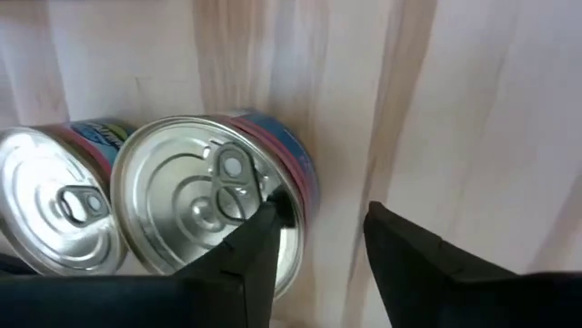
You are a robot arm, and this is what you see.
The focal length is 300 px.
Can you tell if your hand is to the right of the silver tin at (165, 212)? Answer yes or no. Yes
In the image, to move the green-banded tin at (57, 158) to the silver tin at (165, 212), is the direction down or up? Down
In relation to the green-banded tin at (57, 158), is the silver tin at (165, 212) right or left in the image? Right
If the gripper travels 5.4 cm the way it's pointing, do its fingertips pass the point level with the green-banded tin at (57, 158)? Answer yes or no. Yes
